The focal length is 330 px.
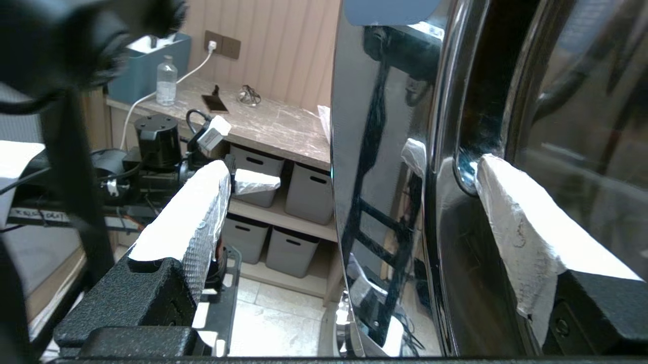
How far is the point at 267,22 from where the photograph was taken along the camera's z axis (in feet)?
4.428

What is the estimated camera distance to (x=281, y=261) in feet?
4.790

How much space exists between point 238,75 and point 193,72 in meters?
0.201

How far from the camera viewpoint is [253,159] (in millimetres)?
1214

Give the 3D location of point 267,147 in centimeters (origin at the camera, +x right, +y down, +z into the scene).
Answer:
(-20.0, -12.6, 114.3)

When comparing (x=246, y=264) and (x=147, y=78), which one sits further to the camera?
(x=246, y=264)

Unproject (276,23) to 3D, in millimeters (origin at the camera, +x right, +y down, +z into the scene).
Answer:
(-198, -660, 1350)

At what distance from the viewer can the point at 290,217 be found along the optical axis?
1.343 metres

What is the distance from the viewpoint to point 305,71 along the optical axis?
56.59 inches

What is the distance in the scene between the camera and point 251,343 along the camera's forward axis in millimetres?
1262

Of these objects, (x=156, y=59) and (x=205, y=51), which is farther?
(x=205, y=51)

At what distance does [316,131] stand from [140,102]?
628mm

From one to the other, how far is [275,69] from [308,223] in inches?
26.90

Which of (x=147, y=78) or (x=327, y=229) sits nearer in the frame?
(x=147, y=78)

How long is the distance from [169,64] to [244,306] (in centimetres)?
96.4

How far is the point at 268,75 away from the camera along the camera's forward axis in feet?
4.779

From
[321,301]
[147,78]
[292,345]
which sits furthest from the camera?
[321,301]

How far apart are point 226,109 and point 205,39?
1.206 ft

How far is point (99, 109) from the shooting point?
43.30 inches

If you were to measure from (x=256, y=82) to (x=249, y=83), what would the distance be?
0.106 feet

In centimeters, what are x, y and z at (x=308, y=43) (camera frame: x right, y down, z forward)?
(-6.9, -58.8, 137.9)

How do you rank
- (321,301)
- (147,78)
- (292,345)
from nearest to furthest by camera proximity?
(147,78) < (292,345) < (321,301)

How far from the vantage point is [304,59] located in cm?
141.3
